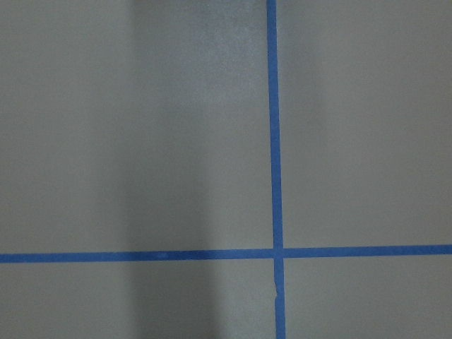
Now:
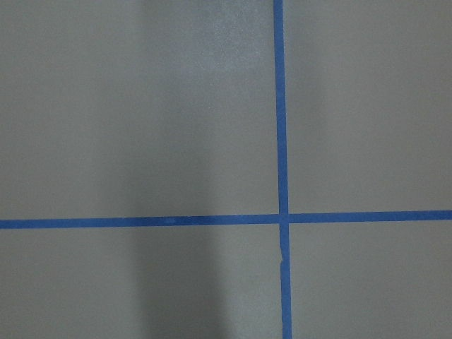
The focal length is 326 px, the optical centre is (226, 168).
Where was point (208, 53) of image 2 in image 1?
[201, 83]
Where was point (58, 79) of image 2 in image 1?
[47, 110]
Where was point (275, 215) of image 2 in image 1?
[269, 249]
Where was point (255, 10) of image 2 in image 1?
[248, 40]
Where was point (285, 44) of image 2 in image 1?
[279, 74]
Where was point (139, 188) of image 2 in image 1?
[130, 222]
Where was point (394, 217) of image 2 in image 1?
[390, 252]
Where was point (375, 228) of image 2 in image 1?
[371, 263]
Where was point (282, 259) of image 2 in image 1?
[276, 294]
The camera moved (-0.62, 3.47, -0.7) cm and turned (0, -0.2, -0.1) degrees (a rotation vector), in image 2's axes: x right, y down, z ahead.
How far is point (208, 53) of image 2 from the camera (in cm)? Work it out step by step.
Same point in image 1: (201, 83)
Lens distortion: small
Corrected for the turn = (201, 83) rotated by (0, 0.2, 0.1) degrees = (202, 83)
Parallax in y = 83 - 53 = 30 px
Pixels from centre = 83 - 168 = -85 px
Depth = (focal length * move down - pixels from centre * move ahead) / parallax = (326 * 3.47 - (-85) * (-0.7)) / 30 = (1131.22 - 59.5) / 30 = 1071.72 / 30 = 35.7 cm
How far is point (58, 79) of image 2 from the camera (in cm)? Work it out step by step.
Same point in image 1: (47, 110)
Lens distortion: small
Corrected for the turn = (47, 110) rotated by (0, 0.2, 0.1) degrees = (49, 110)
Parallax in y = 110 - 79 = 31 px
Pixels from centre = 110 - 168 = -58 px
Depth = (focal length * move down - pixels from centre * move ahead) / parallax = (326 * 3.47 - (-58) * (-0.7)) / 31 = (1131.22 - 40.6) / 31 = 1090.62 / 31 = 35.2 cm
